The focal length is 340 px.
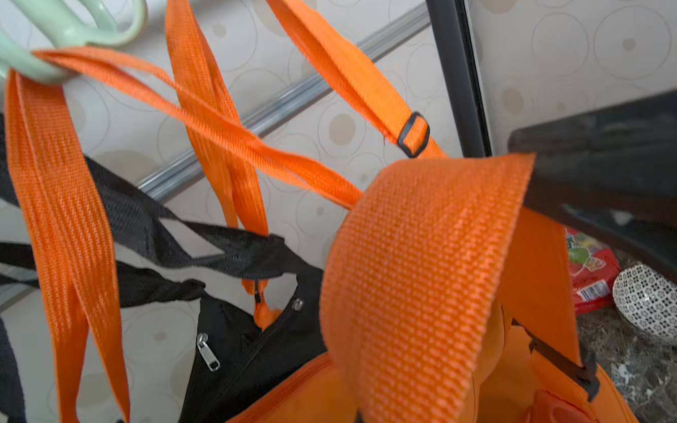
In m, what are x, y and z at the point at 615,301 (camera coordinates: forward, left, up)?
(0.450, -0.409, -0.126)

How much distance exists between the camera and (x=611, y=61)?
479 millimetres

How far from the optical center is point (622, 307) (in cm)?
44.1

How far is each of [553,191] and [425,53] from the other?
708mm

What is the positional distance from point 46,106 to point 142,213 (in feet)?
0.208

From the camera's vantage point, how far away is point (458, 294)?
0.204ft

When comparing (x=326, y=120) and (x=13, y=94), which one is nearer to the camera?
(x=13, y=94)

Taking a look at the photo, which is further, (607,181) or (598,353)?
(598,353)

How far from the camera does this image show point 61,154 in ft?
0.576

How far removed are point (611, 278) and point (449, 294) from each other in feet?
1.980

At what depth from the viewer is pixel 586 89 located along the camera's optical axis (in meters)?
0.539

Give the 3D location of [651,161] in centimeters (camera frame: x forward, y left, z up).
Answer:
(5.1, -5.5, 0.8)

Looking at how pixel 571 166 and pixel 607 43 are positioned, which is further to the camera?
pixel 607 43

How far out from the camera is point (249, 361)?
1.154 feet

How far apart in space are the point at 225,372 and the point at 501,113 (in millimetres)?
718

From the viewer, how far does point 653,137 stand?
52 mm

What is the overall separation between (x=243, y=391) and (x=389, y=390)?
33.0 centimetres

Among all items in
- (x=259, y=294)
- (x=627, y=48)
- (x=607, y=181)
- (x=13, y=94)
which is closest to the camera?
(x=607, y=181)

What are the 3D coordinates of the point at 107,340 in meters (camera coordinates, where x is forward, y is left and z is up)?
(0.208, 0.122, -0.065)

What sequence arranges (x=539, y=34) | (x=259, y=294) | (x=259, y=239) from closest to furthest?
(x=259, y=239) → (x=259, y=294) → (x=539, y=34)

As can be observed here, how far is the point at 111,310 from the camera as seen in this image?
0.687 feet

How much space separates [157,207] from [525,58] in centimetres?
66.8

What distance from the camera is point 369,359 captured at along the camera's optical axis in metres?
0.067
